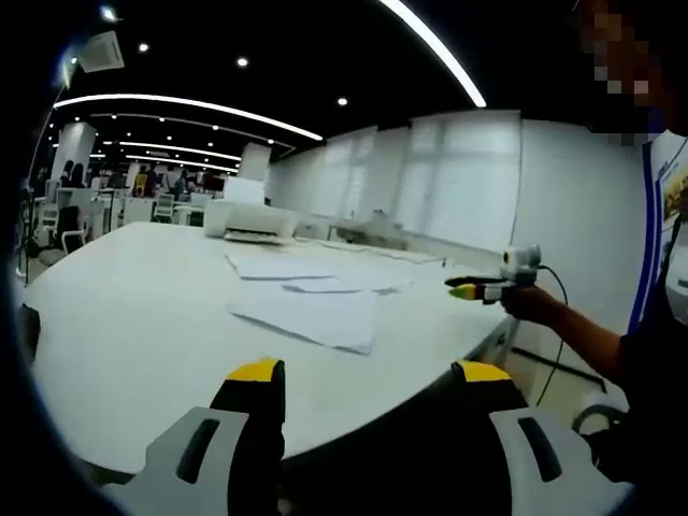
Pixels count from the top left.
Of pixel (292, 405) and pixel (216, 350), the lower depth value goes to pixel (292, 405).
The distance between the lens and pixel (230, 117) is 3.77 m.
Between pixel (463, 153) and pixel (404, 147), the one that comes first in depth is pixel (463, 153).
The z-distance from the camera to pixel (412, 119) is 2.99 m.
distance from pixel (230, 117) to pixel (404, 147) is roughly 4.04 m
